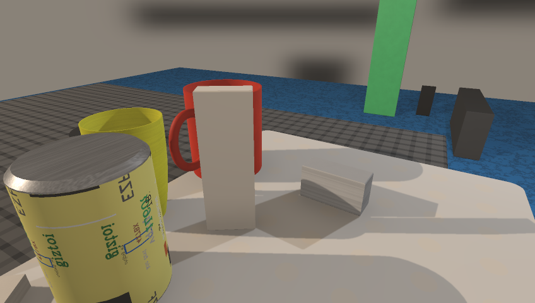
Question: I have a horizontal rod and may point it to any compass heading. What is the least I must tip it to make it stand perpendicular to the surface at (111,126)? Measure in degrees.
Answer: approx. 2 degrees

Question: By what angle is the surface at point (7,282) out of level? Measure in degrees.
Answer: approx. 0 degrees

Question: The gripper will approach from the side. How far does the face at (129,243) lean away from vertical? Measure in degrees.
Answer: approx. 0 degrees

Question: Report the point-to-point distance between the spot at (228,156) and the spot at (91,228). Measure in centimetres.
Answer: approx. 11 centimetres

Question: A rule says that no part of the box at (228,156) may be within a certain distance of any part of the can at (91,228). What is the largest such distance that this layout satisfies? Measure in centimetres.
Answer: approx. 4 centimetres

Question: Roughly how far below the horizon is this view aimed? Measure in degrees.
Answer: approx. 25 degrees

